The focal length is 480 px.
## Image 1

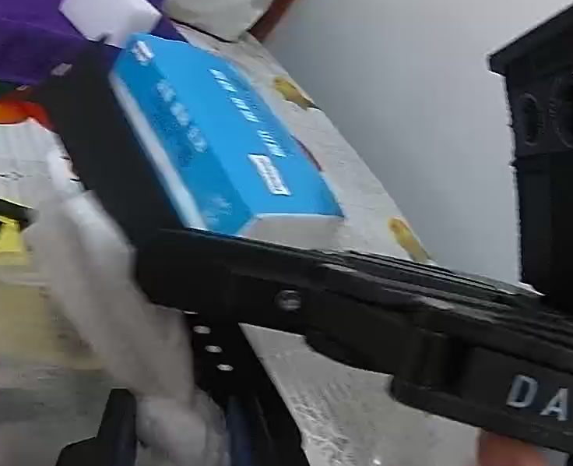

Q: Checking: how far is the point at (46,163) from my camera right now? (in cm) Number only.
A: 22.6
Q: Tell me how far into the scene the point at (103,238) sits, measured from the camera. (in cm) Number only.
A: 11.0
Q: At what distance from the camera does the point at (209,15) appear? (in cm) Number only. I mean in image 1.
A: 52.5
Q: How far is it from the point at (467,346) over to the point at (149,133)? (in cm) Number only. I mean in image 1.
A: 23.0
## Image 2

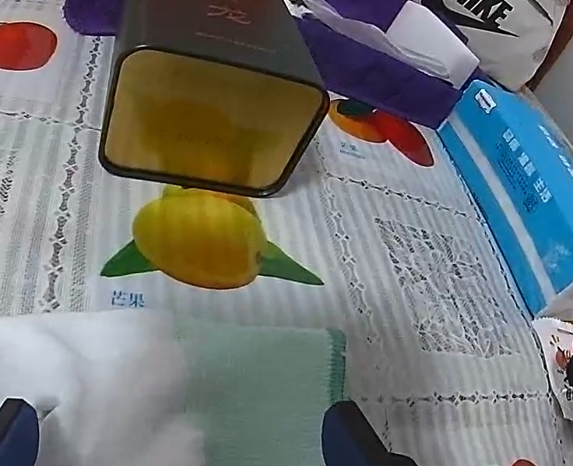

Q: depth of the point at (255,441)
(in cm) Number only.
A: 13.2
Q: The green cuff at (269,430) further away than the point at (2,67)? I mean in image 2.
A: No
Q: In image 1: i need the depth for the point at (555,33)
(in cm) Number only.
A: 12.5
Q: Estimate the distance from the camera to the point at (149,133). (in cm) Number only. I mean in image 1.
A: 26.5
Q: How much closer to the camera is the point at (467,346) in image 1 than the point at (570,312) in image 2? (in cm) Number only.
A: 18.7
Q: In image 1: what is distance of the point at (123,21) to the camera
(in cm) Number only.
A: 31.9
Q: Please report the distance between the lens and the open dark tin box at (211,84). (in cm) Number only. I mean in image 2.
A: 16.2
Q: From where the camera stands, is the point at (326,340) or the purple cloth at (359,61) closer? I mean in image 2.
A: point at (326,340)
